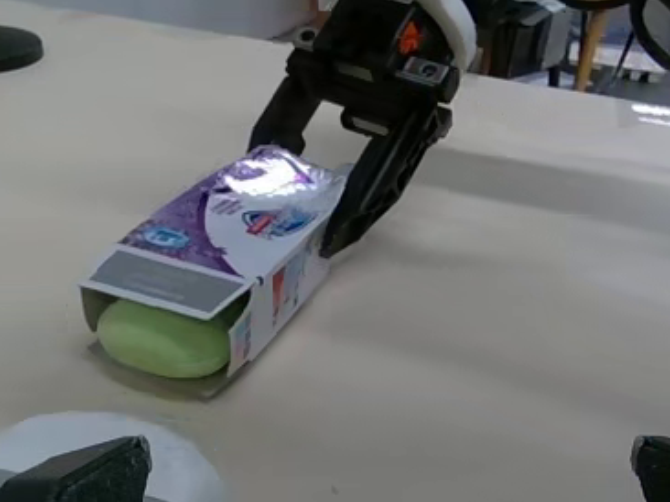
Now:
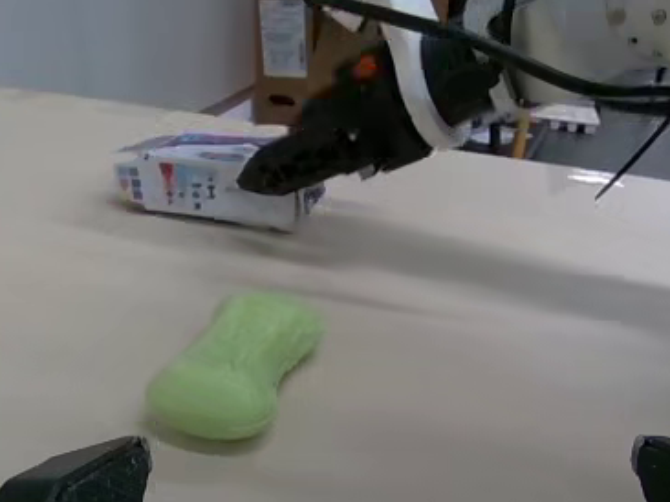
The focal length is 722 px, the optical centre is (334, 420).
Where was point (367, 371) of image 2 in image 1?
[422, 299]
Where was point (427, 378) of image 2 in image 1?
[484, 308]
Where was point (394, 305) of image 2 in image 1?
[452, 235]
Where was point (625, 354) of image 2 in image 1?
out of view
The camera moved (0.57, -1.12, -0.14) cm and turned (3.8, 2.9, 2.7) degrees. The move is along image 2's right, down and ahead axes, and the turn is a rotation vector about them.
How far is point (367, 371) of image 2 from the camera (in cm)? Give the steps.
Same point in image 1: (422, 299)
Lens distortion: small
Without the rotation = (422, 299) rotated by (-3.8, -2.9, -2.7) degrees = (380, 345)
Parallax in y = 345 - 371 = -26 px
Pixels from centre = 345 - 420 = -75 px
Depth = (focal length × move down - pixels from centre × move ahead) / parallax = (722 × (-1.12) - (-75) × (-0.14)) / (-26) = (-808.64 - 10.5) / (-26) = -819.14 / (-26) = 31.5 cm
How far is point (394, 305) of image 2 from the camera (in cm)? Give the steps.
Same point in image 1: (452, 235)
Lens distortion: small
Without the rotation = (452, 235) rotated by (-3.8, -2.9, -2.7) degrees = (406, 282)
Parallax in y = 282 - 305 = -23 px
Pixels from centre = 282 - 420 = -138 px
Depth = (focal length × move down - pixels from centre × move ahead) / parallax = (722 × (-1.12) - (-138) × (-0.14)) / (-23) = (-808.64 - 19.32) / (-23) = -827.96 / (-23) = 36.0 cm
